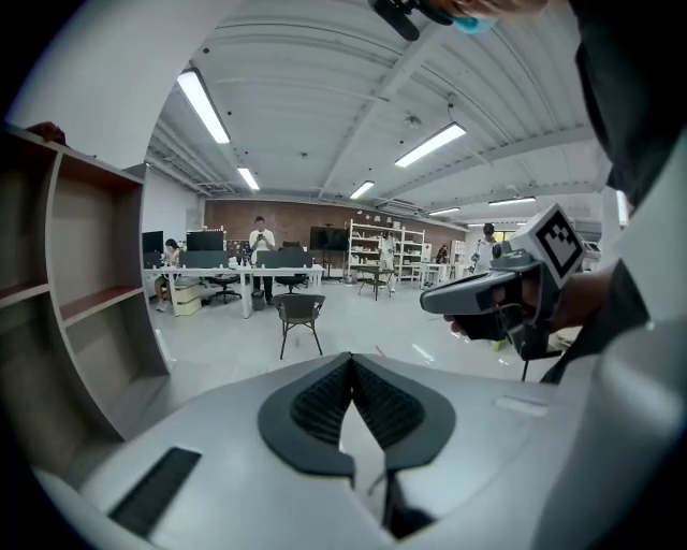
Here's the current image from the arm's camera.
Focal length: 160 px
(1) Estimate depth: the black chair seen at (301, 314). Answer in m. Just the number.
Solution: 1.5
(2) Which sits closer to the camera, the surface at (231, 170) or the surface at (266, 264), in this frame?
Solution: surface at (266, 264)
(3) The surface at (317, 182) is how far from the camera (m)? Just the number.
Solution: 4.1
